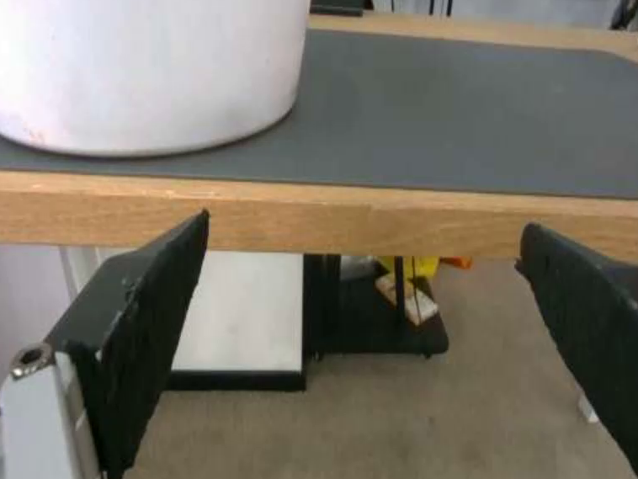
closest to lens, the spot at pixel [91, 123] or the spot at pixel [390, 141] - the spot at pixel [91, 123]
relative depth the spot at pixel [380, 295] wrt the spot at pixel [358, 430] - 271 millimeters
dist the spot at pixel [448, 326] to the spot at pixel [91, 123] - 1327 millimeters
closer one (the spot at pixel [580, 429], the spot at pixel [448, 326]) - the spot at pixel [580, 429]
